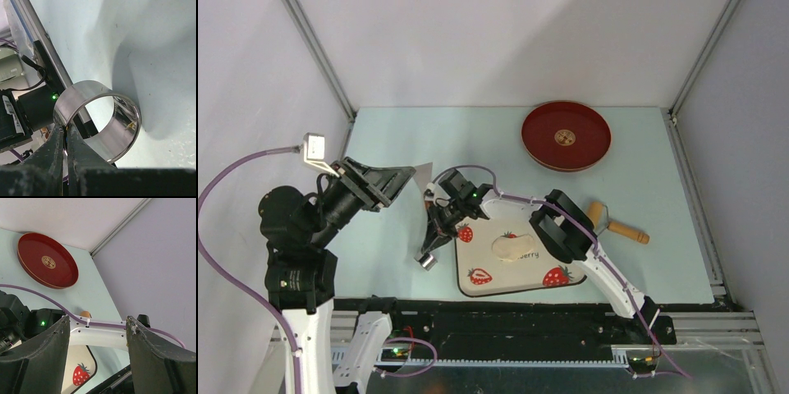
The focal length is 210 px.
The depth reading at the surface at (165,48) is 4 in.
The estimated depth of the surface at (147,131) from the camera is 6 in.
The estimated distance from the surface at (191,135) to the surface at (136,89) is 2 in.
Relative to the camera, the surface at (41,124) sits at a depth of 12 in.
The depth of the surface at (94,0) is 6 in.
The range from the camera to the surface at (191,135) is 5 in.
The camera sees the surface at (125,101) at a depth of 6 in.
